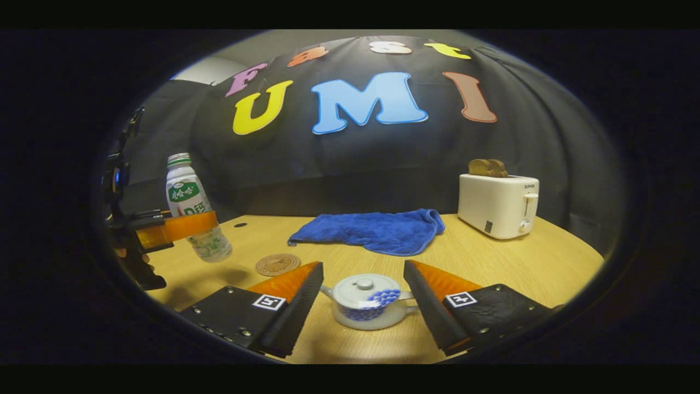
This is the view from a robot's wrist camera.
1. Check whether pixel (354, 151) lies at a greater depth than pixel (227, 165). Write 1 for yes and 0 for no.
0
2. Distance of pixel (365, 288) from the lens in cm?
15.2 centimeters
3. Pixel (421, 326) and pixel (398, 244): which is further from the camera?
pixel (398, 244)
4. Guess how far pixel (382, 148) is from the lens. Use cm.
52.6 centimeters
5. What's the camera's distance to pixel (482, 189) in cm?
30.7 centimeters
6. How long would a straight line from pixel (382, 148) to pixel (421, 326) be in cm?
53.6 centimeters
